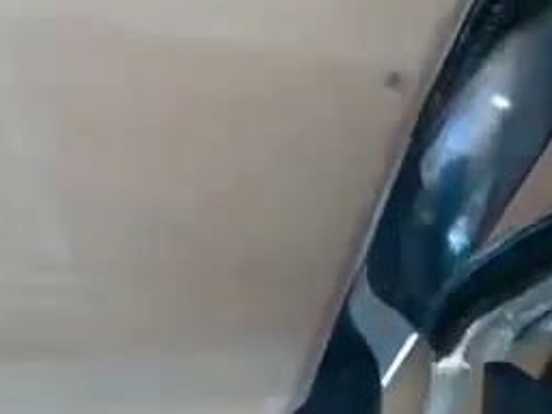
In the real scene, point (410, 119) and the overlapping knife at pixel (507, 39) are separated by 1.5 cm, point to point.
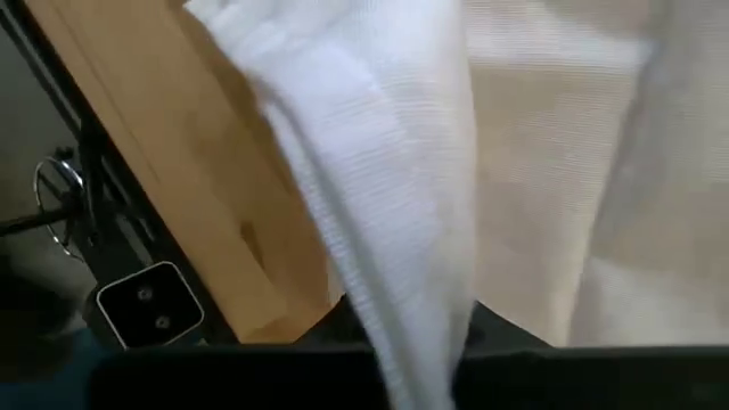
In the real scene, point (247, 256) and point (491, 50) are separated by 15.1 cm, point to point.
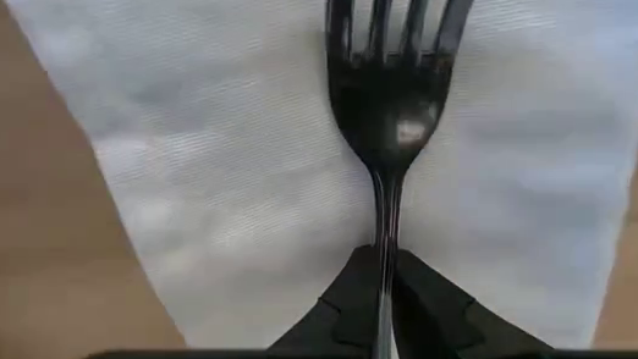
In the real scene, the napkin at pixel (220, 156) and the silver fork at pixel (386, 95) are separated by 4.0 cm, point to point.
